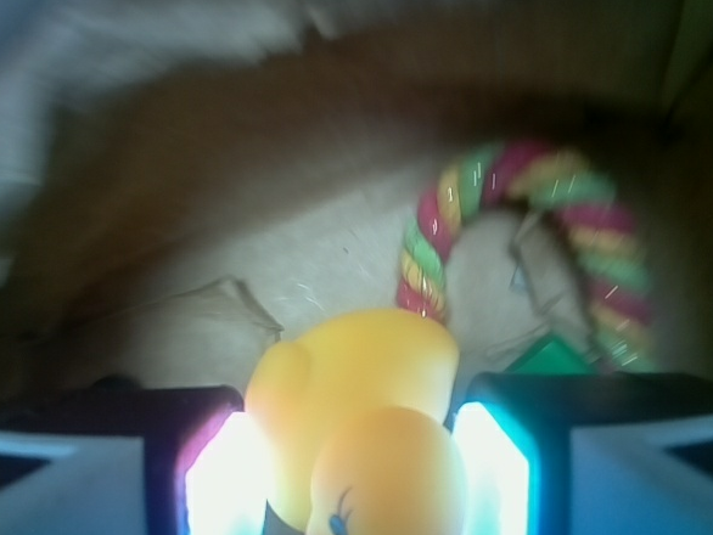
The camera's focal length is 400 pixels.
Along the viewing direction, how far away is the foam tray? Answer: No foam tray visible.
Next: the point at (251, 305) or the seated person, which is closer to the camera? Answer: Not in this picture.
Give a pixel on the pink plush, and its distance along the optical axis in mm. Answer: Not found.
